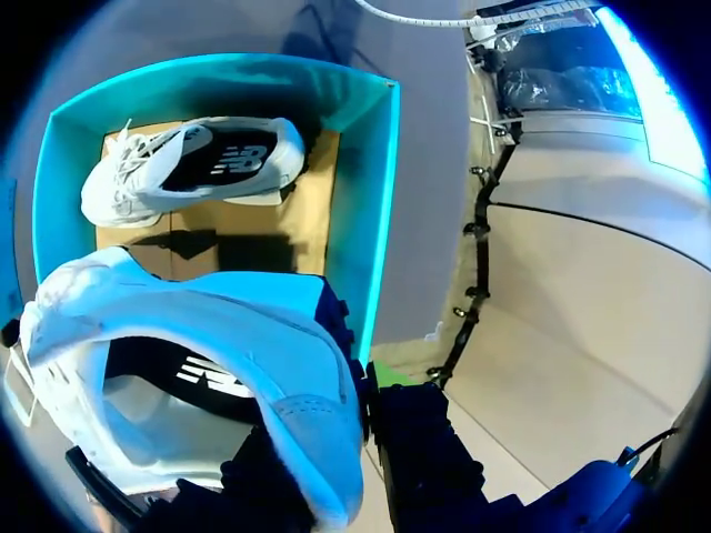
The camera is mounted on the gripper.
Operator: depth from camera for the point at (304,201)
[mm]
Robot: approx. 281 millimeters
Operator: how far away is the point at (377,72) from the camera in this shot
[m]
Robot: approx. 0.26 meters
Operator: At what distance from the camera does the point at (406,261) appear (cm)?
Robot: approx. 37 centimeters
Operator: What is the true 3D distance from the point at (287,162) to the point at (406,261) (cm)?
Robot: approx. 25 centimeters
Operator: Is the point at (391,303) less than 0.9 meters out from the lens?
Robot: yes
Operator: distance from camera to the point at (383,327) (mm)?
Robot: approx. 387 millimeters
